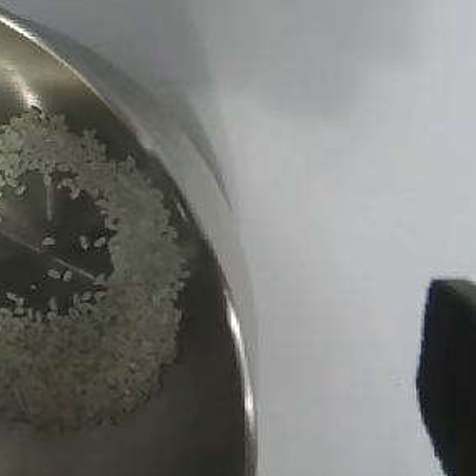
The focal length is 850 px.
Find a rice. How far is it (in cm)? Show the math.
Position in the image: (55, 368)
Opposite edges: (13, 119), (81, 424)
Size in the image = sqrt((81 - 13)^2 + (424 - 119)^2) = 312 px
Actual size ≈ 10.5 cm
Distance = focal length * actual size / size in the image = 850 * 10.5 / 312 = 28.6 cm
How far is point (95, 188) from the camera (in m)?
0.283
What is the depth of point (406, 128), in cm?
24.9
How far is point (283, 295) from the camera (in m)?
0.267
